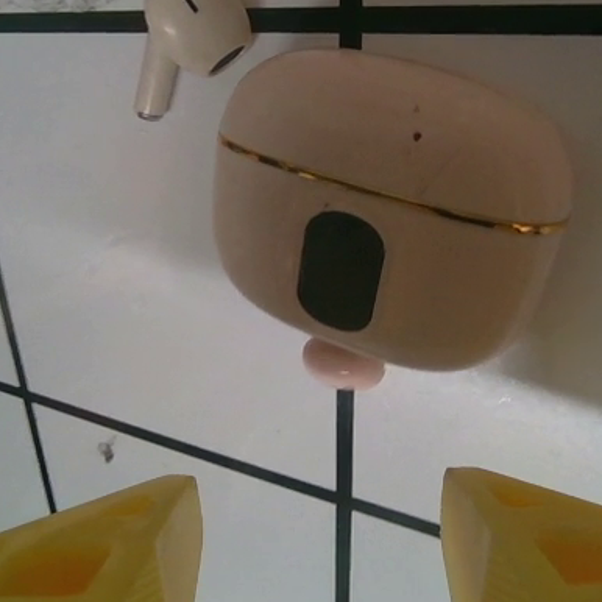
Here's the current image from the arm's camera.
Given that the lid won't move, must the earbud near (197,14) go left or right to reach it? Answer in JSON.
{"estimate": "right"}
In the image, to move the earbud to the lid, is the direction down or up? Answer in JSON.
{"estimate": "down"}
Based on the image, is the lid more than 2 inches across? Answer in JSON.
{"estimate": false}
